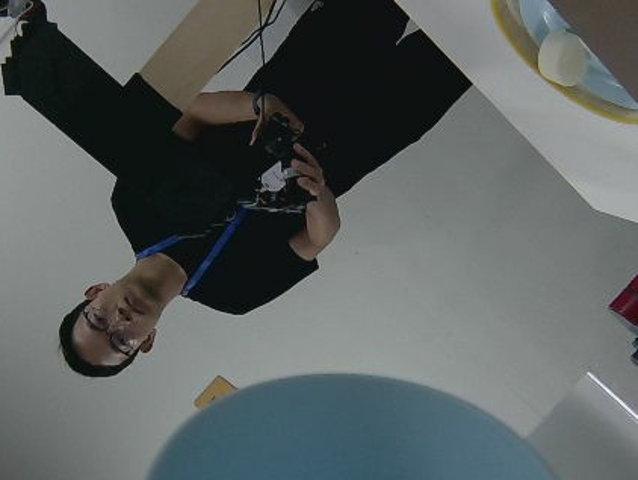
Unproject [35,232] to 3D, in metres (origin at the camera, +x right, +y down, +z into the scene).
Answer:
(-0.997, -0.027, 2.428)

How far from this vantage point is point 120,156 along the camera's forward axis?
1.146 metres

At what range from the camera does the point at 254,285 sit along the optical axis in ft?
5.604

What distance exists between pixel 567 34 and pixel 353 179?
0.945 metres

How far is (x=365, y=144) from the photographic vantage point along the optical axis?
1646 millimetres

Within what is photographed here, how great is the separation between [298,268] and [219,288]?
7.84 inches

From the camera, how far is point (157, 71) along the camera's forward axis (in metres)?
1.134

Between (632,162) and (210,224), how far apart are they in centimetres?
68.4

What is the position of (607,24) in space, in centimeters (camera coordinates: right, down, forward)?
(22.5, -16.8, 56.1)

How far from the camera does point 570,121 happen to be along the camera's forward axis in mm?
1122

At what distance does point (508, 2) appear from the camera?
789 mm

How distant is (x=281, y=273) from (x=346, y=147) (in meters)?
0.344

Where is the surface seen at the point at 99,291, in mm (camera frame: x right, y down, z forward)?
(-509, 119, 1603)

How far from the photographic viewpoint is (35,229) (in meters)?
2.426

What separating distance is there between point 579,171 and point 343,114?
545 mm

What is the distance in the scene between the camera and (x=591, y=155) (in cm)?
118.6

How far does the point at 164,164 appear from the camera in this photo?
1.164 meters

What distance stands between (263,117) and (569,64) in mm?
814
